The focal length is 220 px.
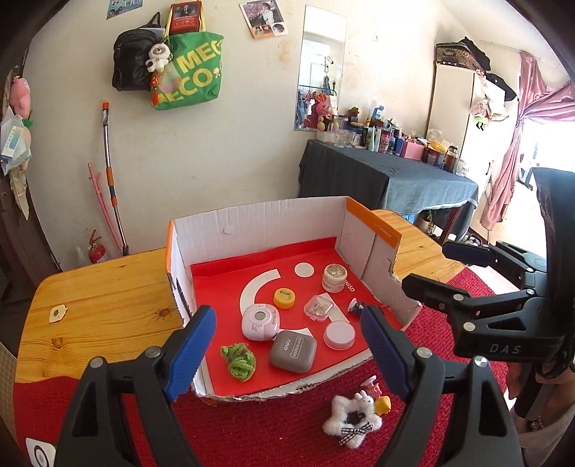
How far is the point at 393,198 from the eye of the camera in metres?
0.847

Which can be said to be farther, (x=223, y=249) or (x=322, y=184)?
(x=322, y=184)

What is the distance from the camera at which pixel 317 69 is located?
978mm

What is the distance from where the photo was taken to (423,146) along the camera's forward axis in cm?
126.0

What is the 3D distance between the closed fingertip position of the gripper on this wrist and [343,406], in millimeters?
152

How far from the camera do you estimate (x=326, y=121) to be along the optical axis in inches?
44.46

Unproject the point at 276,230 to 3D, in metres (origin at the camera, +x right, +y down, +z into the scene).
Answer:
(-0.018, -0.030, 0.351)

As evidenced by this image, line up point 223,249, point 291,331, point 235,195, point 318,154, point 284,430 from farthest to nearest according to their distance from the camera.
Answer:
point 235,195, point 318,154, point 223,249, point 291,331, point 284,430

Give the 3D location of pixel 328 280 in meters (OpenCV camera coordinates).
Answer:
(0.059, 0.045, 0.320)

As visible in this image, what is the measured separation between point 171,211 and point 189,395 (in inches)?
47.81

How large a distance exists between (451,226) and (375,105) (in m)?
1.107

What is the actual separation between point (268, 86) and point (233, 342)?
1238mm

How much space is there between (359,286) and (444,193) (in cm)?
110.3

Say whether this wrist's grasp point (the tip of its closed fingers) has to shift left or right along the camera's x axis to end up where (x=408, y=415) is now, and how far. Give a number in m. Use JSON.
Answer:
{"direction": "right", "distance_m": 0.034}

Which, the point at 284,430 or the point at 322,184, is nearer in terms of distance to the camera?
the point at 284,430

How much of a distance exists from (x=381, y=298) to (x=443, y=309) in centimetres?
21.5

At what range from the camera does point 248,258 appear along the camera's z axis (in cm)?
35.0

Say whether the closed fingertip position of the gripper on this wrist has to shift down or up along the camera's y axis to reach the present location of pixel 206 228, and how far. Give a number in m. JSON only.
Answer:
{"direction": "up", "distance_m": 0.064}

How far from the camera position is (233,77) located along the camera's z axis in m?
0.863

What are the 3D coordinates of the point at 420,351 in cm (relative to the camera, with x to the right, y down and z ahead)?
(5.2, 4.0, 6.9)

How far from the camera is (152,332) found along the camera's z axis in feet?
0.822

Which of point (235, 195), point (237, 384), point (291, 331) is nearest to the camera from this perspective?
point (237, 384)

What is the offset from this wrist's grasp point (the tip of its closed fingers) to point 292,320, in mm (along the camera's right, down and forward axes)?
(6, 61, 155)

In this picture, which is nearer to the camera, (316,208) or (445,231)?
(316,208)

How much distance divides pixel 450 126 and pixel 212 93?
1.820 m

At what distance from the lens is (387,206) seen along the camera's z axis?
862 millimetres

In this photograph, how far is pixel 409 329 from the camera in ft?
0.906
